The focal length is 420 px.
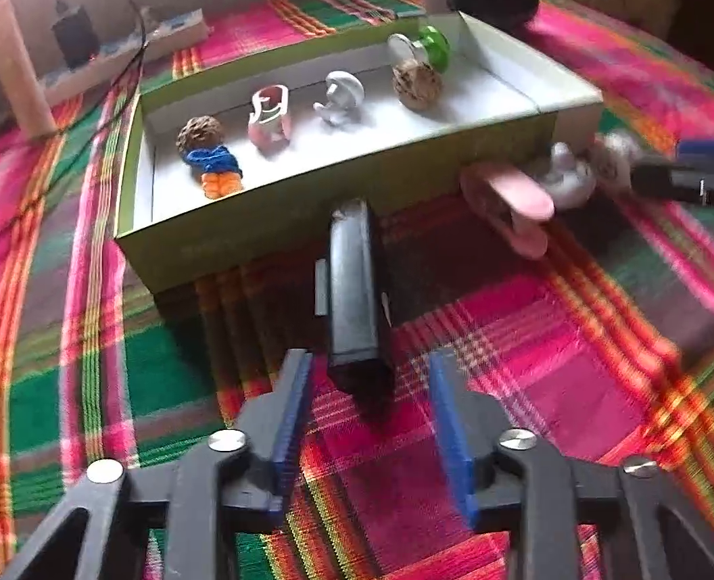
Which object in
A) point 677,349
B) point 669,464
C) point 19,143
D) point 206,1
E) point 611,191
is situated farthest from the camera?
point 206,1

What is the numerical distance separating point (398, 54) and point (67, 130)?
0.979ft

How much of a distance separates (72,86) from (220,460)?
46.9 centimetres

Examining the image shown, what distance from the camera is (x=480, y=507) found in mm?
65

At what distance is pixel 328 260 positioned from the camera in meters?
0.140

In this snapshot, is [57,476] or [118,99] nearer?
[57,476]

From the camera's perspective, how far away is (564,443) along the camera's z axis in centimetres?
11.6

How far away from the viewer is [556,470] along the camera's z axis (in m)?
0.066

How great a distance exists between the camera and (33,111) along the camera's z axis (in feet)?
0.879

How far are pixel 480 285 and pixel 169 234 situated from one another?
12.0 cm

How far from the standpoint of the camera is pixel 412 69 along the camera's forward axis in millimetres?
215

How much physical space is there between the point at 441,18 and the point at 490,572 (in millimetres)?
320

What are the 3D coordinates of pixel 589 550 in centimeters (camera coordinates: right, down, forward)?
(6.9, 8.1, 9.4)

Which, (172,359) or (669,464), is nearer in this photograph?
(669,464)

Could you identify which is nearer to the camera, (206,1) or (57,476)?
(57,476)

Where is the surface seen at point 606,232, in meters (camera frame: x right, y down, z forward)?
(0.113, -0.024, 0.164)

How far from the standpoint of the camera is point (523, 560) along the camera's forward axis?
0.049 metres

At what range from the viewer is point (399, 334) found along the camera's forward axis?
0.148 m

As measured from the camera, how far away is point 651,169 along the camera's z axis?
0.425ft

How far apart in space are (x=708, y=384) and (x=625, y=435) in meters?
0.047

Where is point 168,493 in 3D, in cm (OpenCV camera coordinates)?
(-3.6, 4.0, 6.8)

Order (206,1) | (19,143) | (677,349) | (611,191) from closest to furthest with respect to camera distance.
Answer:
1. (677,349)
2. (611,191)
3. (19,143)
4. (206,1)
